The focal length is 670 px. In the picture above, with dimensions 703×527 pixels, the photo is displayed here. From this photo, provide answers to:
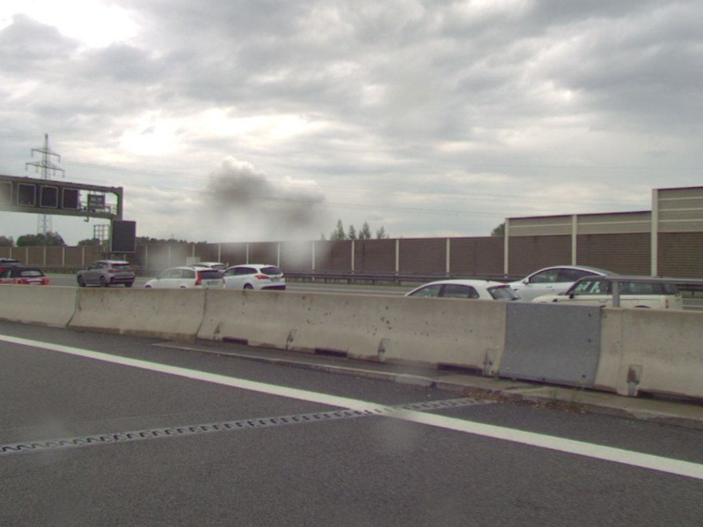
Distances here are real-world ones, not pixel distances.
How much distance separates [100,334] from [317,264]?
36.3 metres

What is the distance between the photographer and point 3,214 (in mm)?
56180

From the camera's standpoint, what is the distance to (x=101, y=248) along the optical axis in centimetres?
7034

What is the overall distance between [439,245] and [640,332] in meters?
34.1

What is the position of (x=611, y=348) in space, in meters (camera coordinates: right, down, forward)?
(2.56, 0.81, 6.60)

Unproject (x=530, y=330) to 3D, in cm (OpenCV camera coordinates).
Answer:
(191, 69, 715)

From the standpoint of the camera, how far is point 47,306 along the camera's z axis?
1403 cm

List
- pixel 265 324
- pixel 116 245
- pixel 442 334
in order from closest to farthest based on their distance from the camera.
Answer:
pixel 442 334 < pixel 265 324 < pixel 116 245

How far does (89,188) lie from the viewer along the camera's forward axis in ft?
202

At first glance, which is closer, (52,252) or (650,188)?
(650,188)

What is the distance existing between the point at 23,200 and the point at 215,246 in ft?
56.0

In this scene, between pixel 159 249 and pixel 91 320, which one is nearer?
pixel 91 320

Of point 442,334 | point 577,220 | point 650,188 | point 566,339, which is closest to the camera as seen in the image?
point 566,339

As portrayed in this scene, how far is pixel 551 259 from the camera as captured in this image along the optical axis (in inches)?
1391

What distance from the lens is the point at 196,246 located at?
59.2 m

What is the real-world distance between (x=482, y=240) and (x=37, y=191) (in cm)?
4018

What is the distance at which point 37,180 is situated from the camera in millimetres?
57930

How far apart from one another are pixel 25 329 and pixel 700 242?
28.1 meters

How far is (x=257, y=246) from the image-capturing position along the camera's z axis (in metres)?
53.0

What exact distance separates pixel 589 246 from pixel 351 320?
27.8m

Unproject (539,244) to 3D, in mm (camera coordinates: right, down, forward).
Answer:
(10104, -994, 35869)

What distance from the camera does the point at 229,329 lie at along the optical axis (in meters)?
10.2

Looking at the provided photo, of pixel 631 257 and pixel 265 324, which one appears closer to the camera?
pixel 265 324
